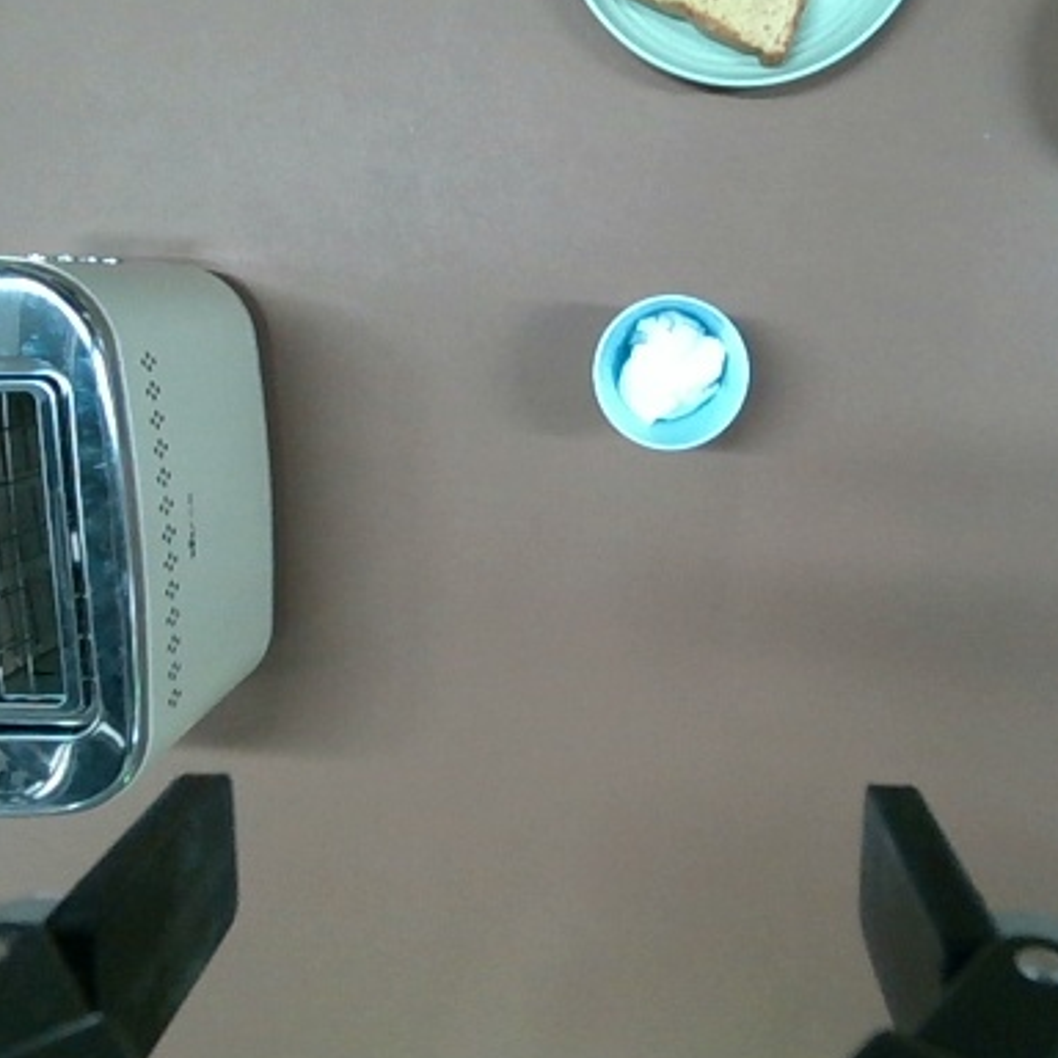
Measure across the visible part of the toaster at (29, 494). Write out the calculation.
Real size ≈ 24.9 cm
Opposite edges: (10, 257), (56, 811)
Size in the image = √((56 − 10)² + (811 − 257)²) = 556 px
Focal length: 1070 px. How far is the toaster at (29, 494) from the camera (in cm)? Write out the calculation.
Depth = focal length × real size / size in the image = 1070 × 24.9 / 556 = 47.9 cm
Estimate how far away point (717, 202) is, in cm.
59.7
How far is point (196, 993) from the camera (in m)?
0.68
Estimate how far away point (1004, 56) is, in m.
0.58
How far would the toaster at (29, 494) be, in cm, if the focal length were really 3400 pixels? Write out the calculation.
Depth = focal length × real size / size in the image = 3400 × 24.9 / 556 = 152.3 cm
